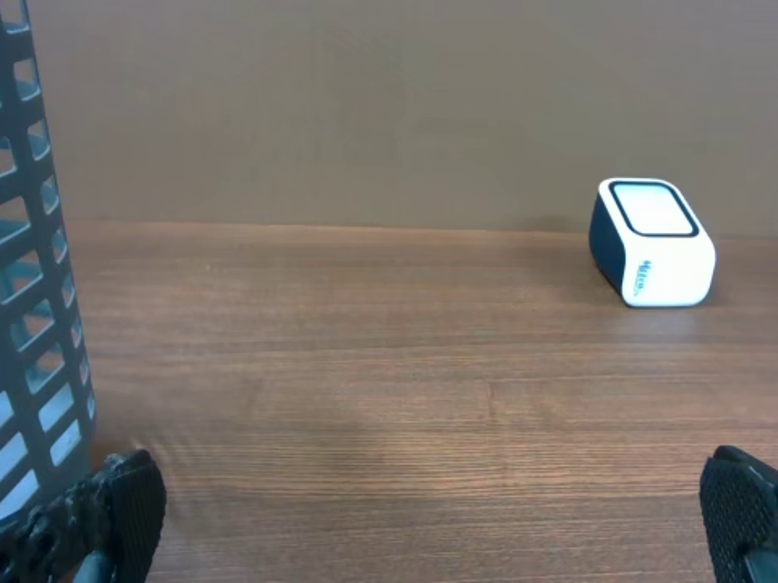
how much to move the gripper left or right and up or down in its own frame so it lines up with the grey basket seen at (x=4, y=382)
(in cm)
16.8 left, 4.9 down
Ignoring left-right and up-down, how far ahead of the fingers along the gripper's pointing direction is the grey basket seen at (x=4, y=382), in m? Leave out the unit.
0.095
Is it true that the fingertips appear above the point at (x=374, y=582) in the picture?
yes
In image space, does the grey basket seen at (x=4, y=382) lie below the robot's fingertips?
no
